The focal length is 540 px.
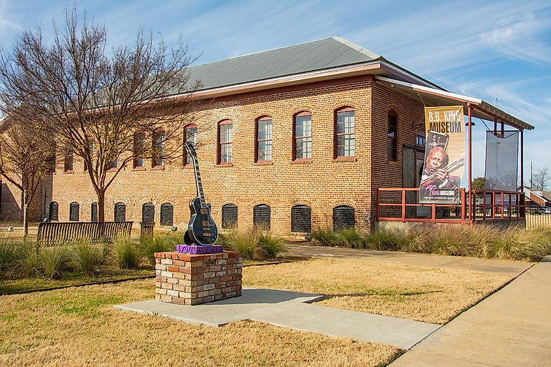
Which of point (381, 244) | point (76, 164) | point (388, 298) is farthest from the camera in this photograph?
point (76, 164)

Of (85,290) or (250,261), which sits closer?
(85,290)

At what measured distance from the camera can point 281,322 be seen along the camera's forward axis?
667cm

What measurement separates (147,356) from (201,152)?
744 inches

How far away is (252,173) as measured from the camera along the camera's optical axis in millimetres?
21891

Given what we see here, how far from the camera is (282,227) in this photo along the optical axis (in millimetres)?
20906

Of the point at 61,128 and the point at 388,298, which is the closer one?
the point at 388,298

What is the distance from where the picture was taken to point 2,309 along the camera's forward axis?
754 centimetres

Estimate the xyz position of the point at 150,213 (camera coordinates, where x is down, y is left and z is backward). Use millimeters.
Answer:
(1401, 5818, -25391)

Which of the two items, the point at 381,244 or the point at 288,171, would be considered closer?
the point at 381,244

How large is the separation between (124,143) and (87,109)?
1432mm

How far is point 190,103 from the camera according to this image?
20.2 m

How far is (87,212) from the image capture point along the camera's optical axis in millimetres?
27938

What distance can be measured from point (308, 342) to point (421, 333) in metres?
1.41

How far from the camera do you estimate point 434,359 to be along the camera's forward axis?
17.4ft

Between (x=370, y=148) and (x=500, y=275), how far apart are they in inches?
315

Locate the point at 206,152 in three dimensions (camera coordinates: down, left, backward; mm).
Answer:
(-1329, 2996, -23562)

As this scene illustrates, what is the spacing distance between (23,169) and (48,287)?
1227 centimetres

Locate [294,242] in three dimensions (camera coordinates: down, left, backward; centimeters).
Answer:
(208, -66, -1905)

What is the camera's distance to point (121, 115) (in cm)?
1573

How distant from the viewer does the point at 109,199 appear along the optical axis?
2725 centimetres

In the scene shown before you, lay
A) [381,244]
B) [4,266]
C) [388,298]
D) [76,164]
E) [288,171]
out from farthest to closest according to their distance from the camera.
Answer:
[76,164], [288,171], [381,244], [4,266], [388,298]

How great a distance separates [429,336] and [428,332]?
160 millimetres
